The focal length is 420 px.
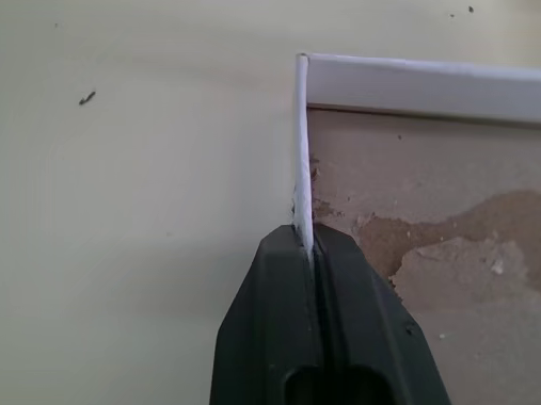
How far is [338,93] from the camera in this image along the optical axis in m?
0.113

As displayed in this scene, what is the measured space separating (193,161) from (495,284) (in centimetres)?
8.4

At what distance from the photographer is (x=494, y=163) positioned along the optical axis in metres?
0.120

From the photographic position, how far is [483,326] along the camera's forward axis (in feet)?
0.338

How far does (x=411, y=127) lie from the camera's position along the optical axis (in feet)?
0.397

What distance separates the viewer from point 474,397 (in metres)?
0.097

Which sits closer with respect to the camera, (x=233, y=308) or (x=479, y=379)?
(x=233, y=308)

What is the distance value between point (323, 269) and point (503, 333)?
0.060 metres

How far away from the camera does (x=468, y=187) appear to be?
0.116 m

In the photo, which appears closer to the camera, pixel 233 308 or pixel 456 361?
pixel 233 308

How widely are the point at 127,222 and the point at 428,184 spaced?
8.0 cm

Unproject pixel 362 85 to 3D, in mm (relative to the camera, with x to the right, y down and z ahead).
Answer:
(24, -30, 110)

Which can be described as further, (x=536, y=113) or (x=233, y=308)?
(x=536, y=113)

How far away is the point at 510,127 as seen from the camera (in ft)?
0.409

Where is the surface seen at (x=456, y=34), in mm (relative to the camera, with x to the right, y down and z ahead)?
(58, -52, 132)

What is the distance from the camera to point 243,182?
0.349 ft

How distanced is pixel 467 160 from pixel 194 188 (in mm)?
76

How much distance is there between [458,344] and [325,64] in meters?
0.075

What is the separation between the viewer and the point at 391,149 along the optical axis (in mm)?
118

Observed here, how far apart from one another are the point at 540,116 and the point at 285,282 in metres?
0.099

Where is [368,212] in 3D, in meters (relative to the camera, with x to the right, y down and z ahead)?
(0.025, 0.003, 0.110)
